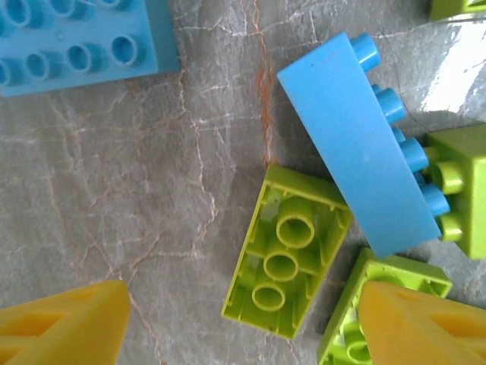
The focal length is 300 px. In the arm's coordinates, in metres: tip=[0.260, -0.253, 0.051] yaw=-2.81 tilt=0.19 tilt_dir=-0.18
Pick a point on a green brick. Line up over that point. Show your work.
Green brick: at (288, 262)
Where the gripper would land: (252, 254)
Gap right in the image ≈ 0.013 m
Gap up in the image ≈ -0.005 m
Image right, in the arm's axes = (cos(yaw), sin(yaw)) = (cos(-2.81), sin(-2.81)) = (-0.946, -0.326)
Image up, in the arm's axes = (-sin(yaw), cos(yaw)) = (0.326, -0.946)
Move = gap right · image right + gap up · image up = 0.013 · (-0.946, -0.326) + (-0.005) · (0.326, -0.946) = (-0.014, 0.000) m
New position = tip + move = (0.260, -0.253) + (-0.014, 0.000) = (0.246, -0.253) m
Distance to move = √((-0.014)² + 0.000²) = 0.014 m
Lined up before moving (within 0.02 m)? 0.014 < 0.02, so yes
